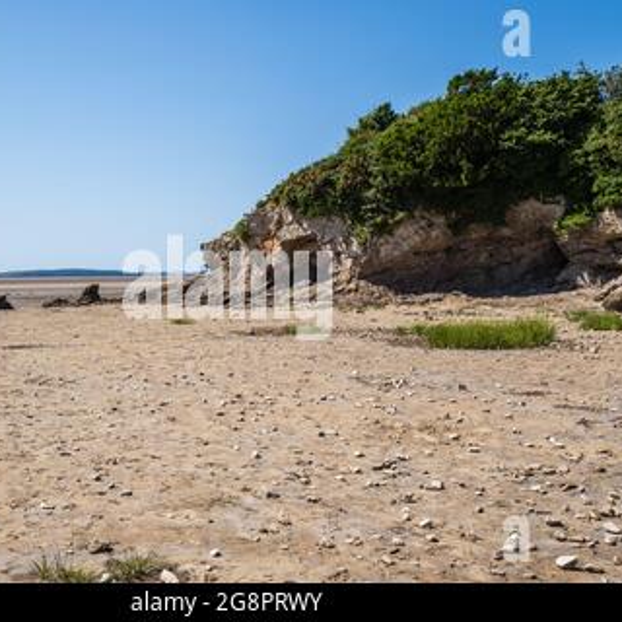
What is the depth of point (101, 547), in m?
6.14
